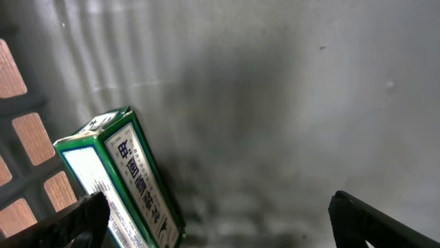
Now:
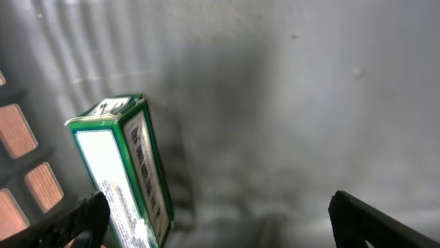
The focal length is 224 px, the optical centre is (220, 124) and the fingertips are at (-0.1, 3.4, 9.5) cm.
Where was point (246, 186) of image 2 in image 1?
[262, 201]
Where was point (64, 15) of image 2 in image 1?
[86, 24]
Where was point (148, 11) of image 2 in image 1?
[171, 21]
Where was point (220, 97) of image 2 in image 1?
[237, 108]
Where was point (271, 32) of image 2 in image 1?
[297, 42]
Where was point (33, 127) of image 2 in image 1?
[52, 134]
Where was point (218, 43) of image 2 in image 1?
[240, 53]
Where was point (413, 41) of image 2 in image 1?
out of view
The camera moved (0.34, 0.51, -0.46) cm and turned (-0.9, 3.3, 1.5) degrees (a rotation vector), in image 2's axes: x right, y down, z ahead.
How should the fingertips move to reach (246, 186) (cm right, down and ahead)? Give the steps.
Same point in image 1: (262, 201)
Lens distortion: small
With the camera's turn undone = (262, 201) rotated by (0.9, -3.3, -1.5) degrees = (251, 195)
Shift in y = 195 − 186 = 9 px, too small to triangulate
Depth ≈ 14.9 cm
Right of the camera = (x − centre x) × depth ÷ focal length = (246 − 220) × 14.9 ÷ 224 = 1.7 cm
Down from the camera = (y − centre y) × depth ÷ focal length = (186 − 124) × 14.9 ÷ 224 = 4.1 cm
Offset = (right, down, depth) − fingertips = (1.7, 4.1, 14.9) − (-0.1, 3.4, 9.5) = (1.8, 0.7, 5.4) cm
Between the fingers? no
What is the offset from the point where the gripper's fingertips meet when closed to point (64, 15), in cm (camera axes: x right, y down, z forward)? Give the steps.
Same point in image 1: (86, 24)
Lens distortion: small
With the camera's turn undone = (86, 24) rotated by (0.9, -3.3, -1.5) degrees = (64, 20)
Shift in y = 20 − 15 = 5 px, too small to triangulate
Depth ≈ 11.5 cm
Right of the camera = (x − centre x) × depth ÷ focal length = (64 − 220) × 11.5 ÷ 224 = -8.0 cm
Down from the camera = (y − centre y) × depth ÷ focal length = (15 − 124) × 11.5 ÷ 224 = -5.6 cm
Offset = (right, down, depth) − fingertips = (-8.0, -5.6, 11.5) − (-0.1, 3.4, 9.5) = (-7.9, -9.0, 2.0) cm
Between the fingers? no
